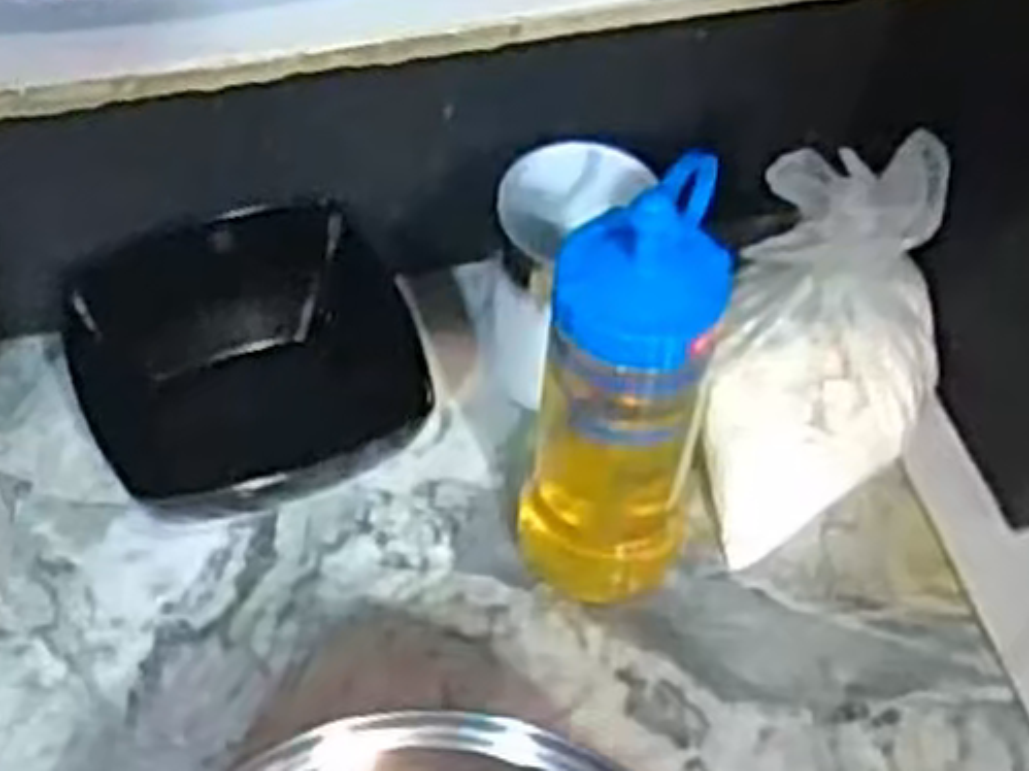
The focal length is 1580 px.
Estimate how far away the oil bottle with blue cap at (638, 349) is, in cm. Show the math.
Edge pixels: (686, 152), (616, 602)
True span ≈ 16.8 cm
Span in pixels = √((686 − 616)² + (602 − 152)²) = 455 px
Depth = focal length × true span / span in pixels = 1580 × 16.8 / 455 = 58.3 cm
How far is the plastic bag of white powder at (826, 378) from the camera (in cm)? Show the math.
Edge pixels: (789, 151), (764, 557)
True span ≈ 16.2 cm
Span in pixels = √((789 − 764)² + (557 − 151)²) = 407 px
Depth = focal length × true span / span in pixels = 1580 × 16.2 / 407 = 62.9 cm
